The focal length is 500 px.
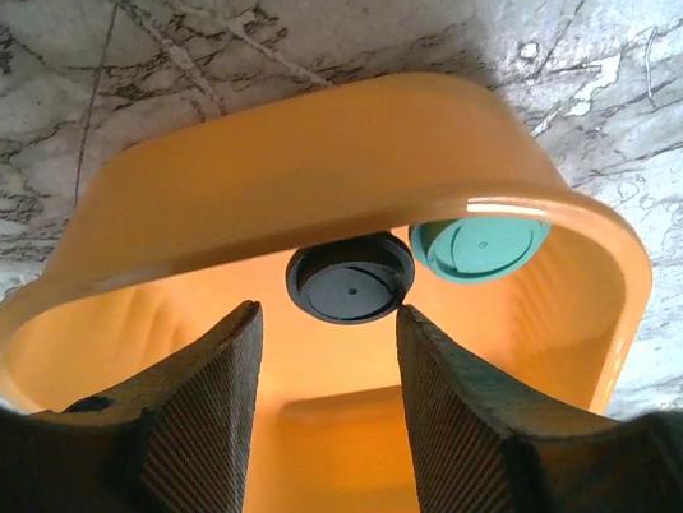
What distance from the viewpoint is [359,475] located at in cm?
28.6

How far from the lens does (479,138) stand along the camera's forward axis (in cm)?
10.4

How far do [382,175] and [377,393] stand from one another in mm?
219

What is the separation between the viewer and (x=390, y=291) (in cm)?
13.5

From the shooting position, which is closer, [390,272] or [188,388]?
[188,388]

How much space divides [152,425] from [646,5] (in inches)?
5.89

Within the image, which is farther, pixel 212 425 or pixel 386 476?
pixel 386 476

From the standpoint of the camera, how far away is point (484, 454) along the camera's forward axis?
0.061 m

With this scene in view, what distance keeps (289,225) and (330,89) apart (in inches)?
2.13

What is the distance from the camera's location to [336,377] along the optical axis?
0.899ft

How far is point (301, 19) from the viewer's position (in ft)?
0.409

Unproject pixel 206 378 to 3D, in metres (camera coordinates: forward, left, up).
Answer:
(0.090, 0.025, -0.022)

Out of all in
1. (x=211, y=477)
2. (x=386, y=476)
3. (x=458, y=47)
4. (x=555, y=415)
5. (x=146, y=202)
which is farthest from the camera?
(x=386, y=476)

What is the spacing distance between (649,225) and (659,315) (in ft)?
0.264

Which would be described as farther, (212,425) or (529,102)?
(529,102)

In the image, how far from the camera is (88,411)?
0.230 ft

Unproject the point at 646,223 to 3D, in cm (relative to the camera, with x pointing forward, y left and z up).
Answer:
(19.6, -12.0, 1.3)

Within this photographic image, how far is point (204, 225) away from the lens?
3.89 inches

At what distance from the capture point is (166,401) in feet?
0.250

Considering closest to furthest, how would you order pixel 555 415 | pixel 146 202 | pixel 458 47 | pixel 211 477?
pixel 555 415, pixel 211 477, pixel 146 202, pixel 458 47

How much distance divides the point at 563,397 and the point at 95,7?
0.196 meters

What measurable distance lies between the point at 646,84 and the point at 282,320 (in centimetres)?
16.2

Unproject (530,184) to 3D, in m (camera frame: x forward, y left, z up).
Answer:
(0.087, -0.033, 0.013)
